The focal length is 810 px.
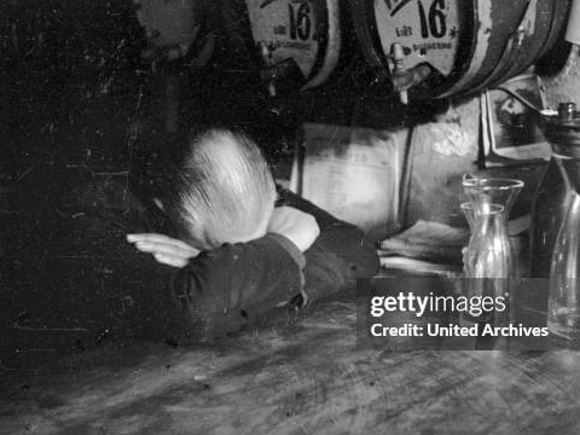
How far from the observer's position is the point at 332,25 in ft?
5.45

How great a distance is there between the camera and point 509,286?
162cm

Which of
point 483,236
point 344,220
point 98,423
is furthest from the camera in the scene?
point 344,220

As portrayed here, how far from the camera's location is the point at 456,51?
1.58 m

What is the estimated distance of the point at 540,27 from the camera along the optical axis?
5.46 ft

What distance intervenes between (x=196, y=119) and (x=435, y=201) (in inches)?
23.0

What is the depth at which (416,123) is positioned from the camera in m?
1.86

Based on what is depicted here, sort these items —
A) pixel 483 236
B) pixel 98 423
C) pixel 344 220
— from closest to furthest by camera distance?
pixel 98 423 < pixel 483 236 < pixel 344 220

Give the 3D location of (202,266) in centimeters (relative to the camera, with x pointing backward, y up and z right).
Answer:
(-168, -10, -18)

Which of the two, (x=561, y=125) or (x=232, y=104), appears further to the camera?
(x=232, y=104)

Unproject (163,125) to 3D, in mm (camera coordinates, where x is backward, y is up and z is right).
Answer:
(-1757, 200, -274)

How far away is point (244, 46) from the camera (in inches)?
68.1

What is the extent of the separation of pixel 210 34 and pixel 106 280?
0.56 m

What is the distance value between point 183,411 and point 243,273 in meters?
0.44

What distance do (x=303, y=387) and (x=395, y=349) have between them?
0.77ft

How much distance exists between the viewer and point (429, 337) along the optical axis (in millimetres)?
1560

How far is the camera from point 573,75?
1.74 meters

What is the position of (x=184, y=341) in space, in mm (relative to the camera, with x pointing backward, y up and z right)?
(-1604, -246, -210)

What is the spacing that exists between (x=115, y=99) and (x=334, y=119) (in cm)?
49

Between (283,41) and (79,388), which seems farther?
(283,41)

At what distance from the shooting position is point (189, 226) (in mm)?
1806

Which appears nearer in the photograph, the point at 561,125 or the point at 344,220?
the point at 561,125

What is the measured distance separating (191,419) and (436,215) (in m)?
0.87
